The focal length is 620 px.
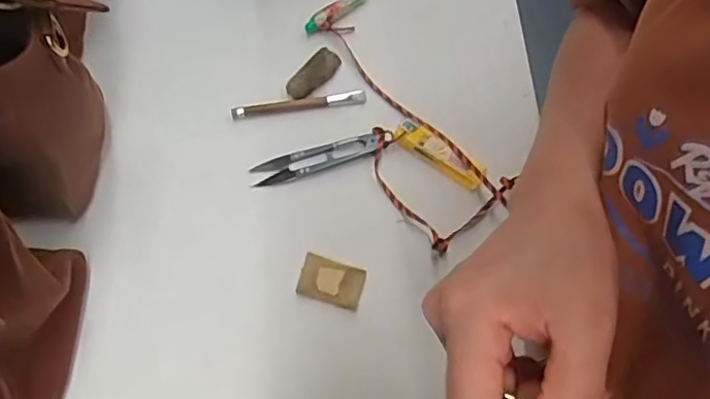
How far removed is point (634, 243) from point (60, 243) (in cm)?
42.6

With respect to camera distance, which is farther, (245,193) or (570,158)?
(245,193)

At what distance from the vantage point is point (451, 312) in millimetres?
241

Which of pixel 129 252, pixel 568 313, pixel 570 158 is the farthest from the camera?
pixel 129 252

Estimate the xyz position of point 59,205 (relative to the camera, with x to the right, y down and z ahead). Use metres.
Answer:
(-0.216, 0.004, 0.463)

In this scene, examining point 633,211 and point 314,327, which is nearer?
point 633,211

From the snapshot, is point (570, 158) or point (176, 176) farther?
point (176, 176)

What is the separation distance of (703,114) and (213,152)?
0.39 metres

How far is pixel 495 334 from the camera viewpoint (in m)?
0.23

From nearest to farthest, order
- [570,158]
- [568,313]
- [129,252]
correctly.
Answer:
[568,313]
[570,158]
[129,252]

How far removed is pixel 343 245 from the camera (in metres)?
0.48

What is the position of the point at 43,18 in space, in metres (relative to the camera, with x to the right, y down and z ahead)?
(-0.179, -0.105, 0.362)

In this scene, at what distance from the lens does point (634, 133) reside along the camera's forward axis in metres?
0.24

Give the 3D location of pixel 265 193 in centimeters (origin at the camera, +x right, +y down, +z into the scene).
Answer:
(-7.1, -0.5, 50.0)

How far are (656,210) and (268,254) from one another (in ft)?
1.04

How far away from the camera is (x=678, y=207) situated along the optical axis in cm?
22.9

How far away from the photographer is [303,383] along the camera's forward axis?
1.511ft

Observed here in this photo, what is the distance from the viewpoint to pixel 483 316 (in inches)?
9.22

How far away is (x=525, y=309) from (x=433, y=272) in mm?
235

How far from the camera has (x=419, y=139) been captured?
502 mm

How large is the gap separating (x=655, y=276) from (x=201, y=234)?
1.161 ft

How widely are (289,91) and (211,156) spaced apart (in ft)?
0.28

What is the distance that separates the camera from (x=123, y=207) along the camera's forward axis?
1.724 ft
